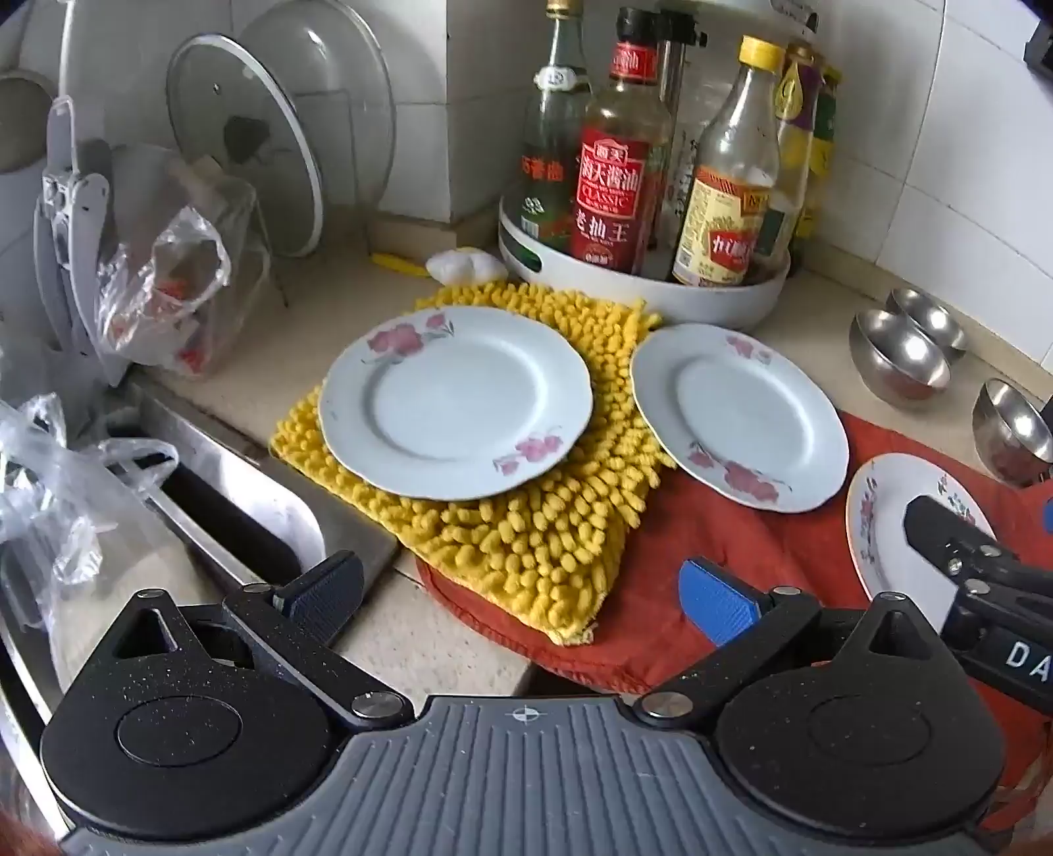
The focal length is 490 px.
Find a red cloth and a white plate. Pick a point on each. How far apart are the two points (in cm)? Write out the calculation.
Red cloth: pixel (645, 640), depth: about 22.1 cm
White plate: pixel (451, 402), depth: about 30.7 cm
Gap in the image plane: about 16.1 cm
Depth gap = 30.7 - 22.1 = 8.6 cm
Total distance = sqrt(gap in the image plane^2 + depth gap^2) = sqrt(16.1^2 + 8.6^2) = 18.3 cm
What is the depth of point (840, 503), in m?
0.279
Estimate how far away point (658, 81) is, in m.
0.261
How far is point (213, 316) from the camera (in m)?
0.330
